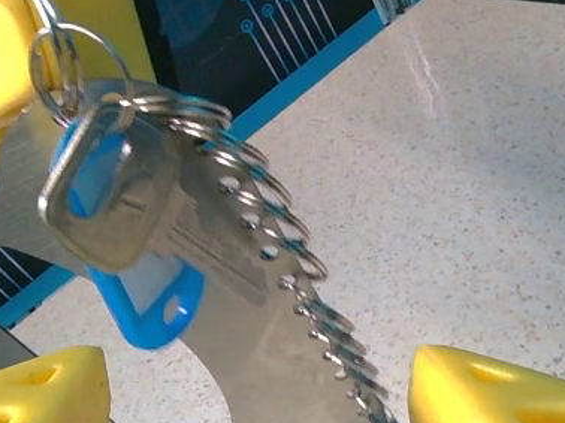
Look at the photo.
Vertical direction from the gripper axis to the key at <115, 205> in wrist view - Up
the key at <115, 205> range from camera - 10cm
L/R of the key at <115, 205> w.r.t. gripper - Left
